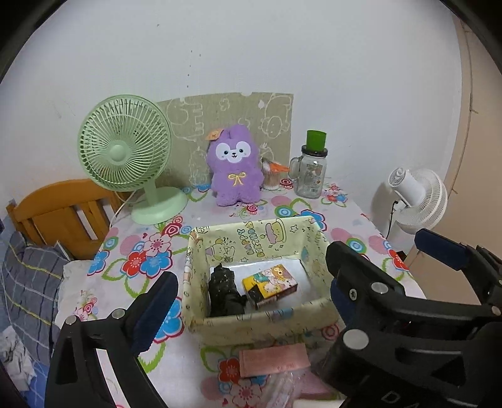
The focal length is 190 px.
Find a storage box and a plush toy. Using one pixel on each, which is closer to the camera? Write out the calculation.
Storage box: at (257, 276), depth ≈ 29.1 cm
Plush toy: at (235, 166), depth ≈ 47.0 cm
Comparison: 29.1 < 47.0
Answer: storage box
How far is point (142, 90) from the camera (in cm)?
38.9
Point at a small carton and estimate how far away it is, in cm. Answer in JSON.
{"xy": [270, 286], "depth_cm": 27.5}
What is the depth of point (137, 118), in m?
0.270
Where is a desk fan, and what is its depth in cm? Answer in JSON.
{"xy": [125, 150], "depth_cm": 28.9}
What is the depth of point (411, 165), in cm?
67.9
